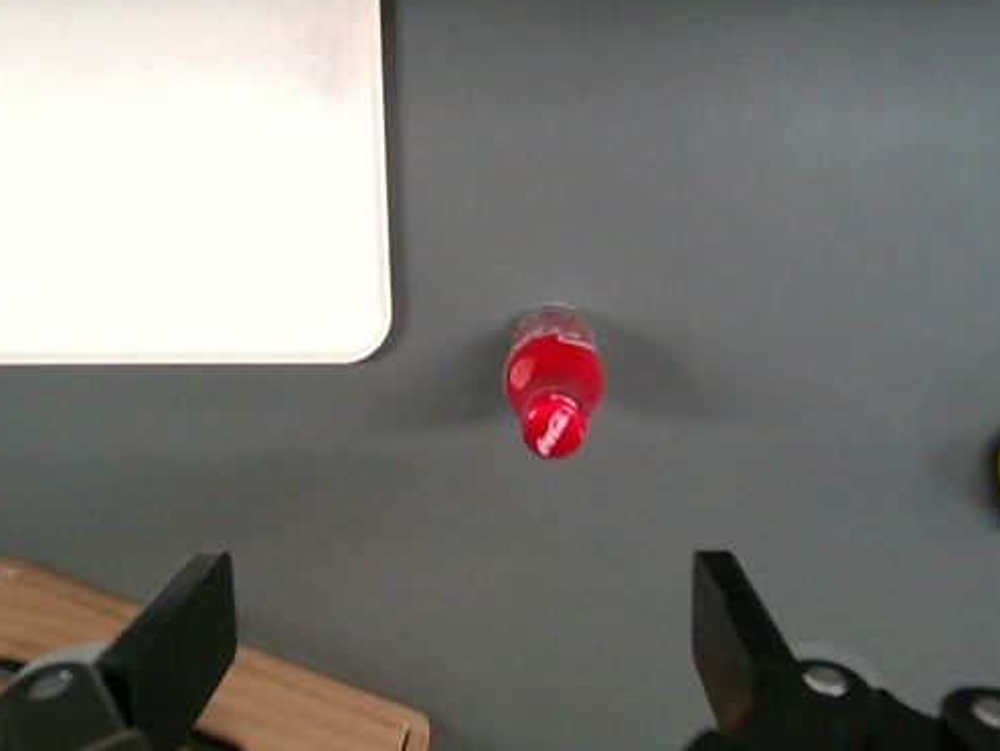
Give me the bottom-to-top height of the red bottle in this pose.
around 18.3 centimetres

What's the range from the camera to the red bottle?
around 37.6 centimetres

